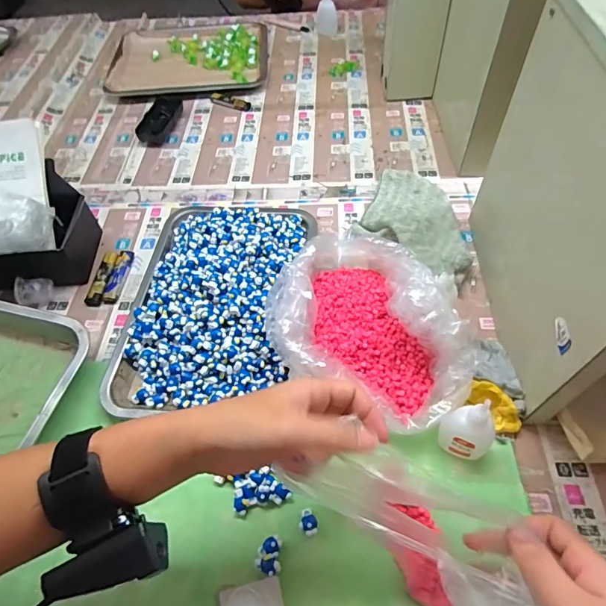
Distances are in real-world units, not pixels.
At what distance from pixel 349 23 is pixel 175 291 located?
77.9 centimetres

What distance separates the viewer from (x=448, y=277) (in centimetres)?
43.3

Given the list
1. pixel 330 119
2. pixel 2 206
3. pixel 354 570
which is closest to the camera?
pixel 354 570

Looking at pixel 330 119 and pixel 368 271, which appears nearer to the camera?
pixel 368 271

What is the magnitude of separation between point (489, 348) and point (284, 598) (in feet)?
1.035

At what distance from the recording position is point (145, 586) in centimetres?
36.0

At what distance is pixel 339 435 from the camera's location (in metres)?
0.269

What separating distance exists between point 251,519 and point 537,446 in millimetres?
280

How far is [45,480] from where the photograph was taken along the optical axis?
0.253 meters

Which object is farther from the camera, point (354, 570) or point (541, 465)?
point (541, 465)

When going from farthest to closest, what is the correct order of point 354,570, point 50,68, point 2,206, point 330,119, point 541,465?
point 50,68 > point 330,119 > point 2,206 > point 541,465 > point 354,570

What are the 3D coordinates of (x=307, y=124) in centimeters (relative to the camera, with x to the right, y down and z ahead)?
(0.7, -31.2, 73.7)

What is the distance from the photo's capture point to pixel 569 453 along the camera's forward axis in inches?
15.79

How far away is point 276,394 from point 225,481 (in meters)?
0.165

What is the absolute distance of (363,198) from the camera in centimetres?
61.8

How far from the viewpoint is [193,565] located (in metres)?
0.367

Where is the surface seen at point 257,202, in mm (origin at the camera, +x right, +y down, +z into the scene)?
(-67, -149, 627)

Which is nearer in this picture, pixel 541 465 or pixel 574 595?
pixel 574 595

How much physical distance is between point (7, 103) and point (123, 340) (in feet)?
2.172

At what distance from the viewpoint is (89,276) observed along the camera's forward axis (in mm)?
577

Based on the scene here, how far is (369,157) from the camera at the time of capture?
0.676 metres

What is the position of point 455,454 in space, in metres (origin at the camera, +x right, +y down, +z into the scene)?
(0.145, 0.144, 0.402)

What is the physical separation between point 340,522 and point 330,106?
0.675 metres
